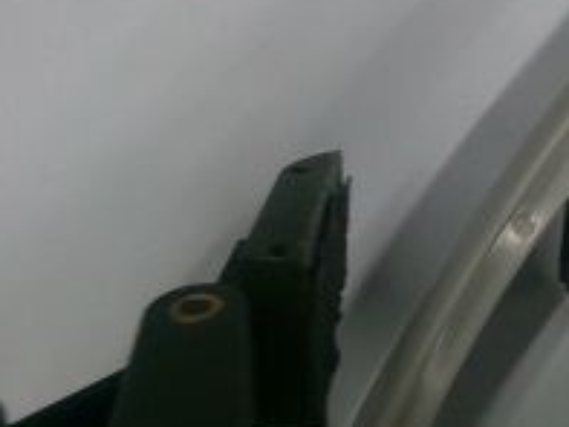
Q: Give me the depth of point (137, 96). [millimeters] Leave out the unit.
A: 144
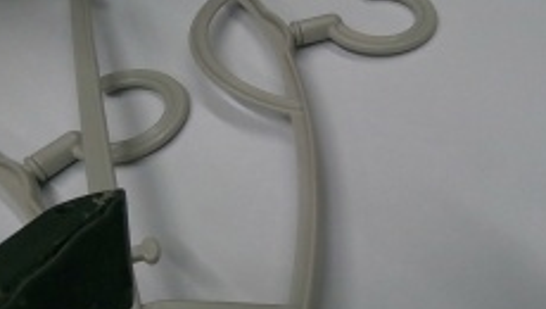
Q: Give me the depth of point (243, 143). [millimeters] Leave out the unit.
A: 238
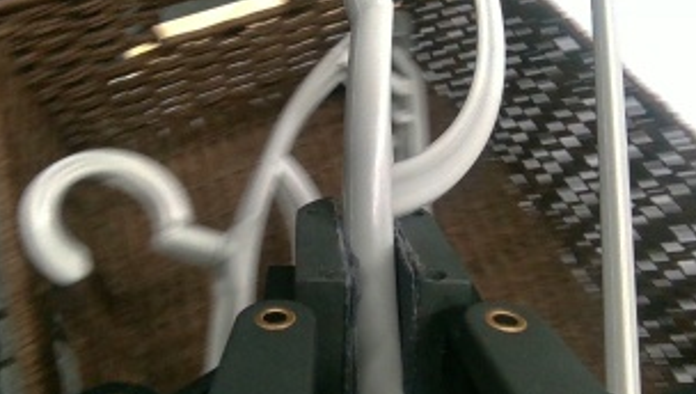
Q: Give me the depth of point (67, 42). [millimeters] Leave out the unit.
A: 265
